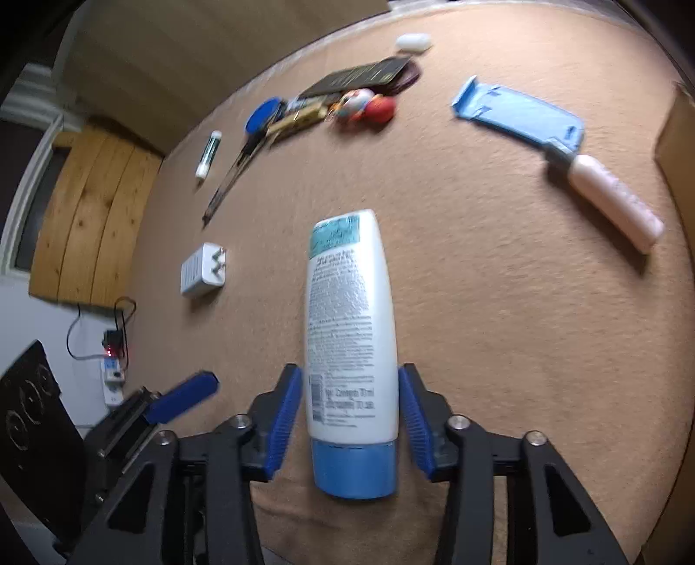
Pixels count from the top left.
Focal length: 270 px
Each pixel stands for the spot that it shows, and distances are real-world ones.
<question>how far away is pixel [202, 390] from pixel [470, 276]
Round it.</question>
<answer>0.17 m.</answer>
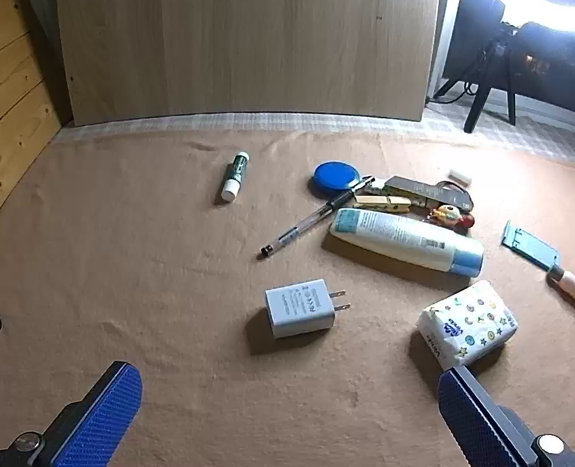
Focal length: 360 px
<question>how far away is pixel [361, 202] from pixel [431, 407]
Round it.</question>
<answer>0.21 m.</answer>
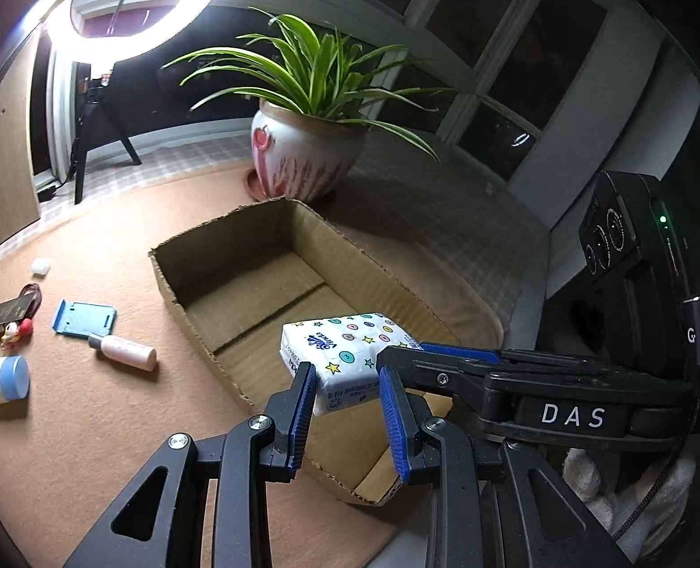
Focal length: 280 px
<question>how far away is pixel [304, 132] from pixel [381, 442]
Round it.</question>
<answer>0.33 m.</answer>
